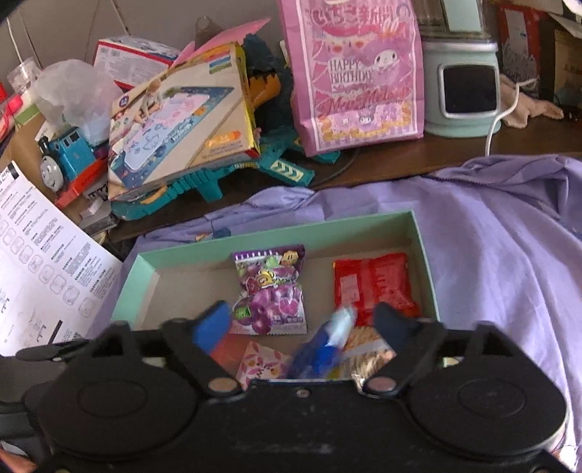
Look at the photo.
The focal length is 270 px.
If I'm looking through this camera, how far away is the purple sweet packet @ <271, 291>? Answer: 27.6cm
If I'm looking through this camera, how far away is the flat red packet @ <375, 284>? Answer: 25.8cm
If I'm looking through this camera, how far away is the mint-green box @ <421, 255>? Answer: 23.0cm
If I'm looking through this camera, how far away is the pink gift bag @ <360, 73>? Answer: 30.7cm
